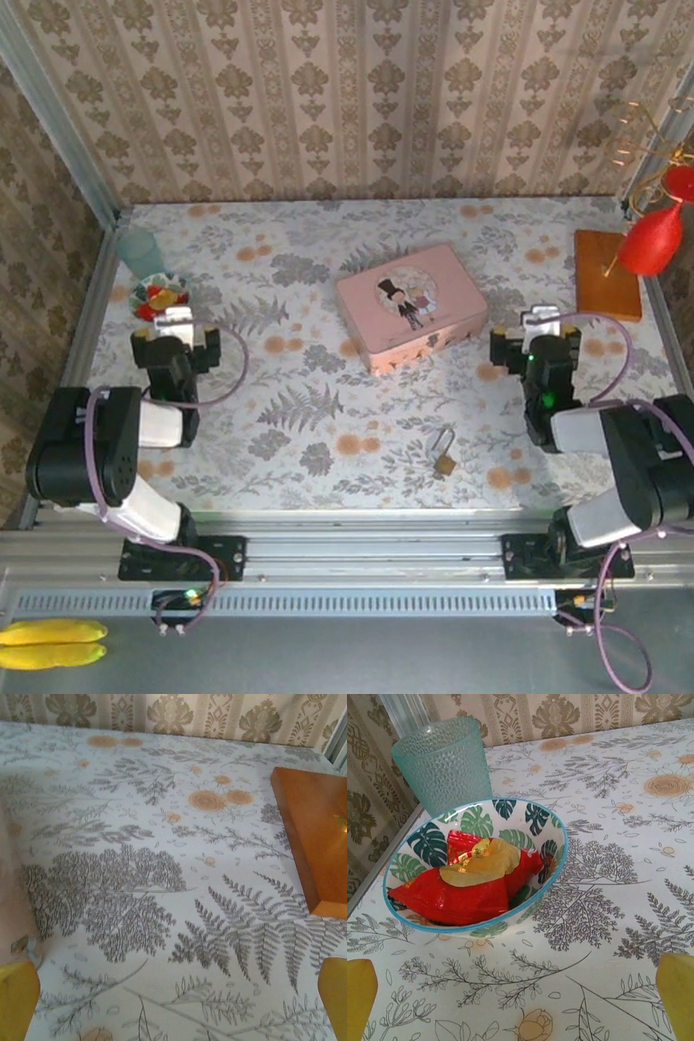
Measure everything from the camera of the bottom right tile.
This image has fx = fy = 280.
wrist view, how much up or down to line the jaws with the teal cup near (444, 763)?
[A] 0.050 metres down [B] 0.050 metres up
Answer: [B]
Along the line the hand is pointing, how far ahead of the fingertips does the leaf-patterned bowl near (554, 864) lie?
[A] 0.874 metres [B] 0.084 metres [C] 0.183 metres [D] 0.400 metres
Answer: [B]
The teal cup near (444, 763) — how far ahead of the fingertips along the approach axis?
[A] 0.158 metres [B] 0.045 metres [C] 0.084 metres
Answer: [A]
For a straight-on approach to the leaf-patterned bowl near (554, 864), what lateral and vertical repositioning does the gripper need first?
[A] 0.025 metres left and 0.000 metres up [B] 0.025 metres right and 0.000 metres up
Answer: [B]
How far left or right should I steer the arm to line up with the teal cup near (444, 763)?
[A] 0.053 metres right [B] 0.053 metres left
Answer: [B]
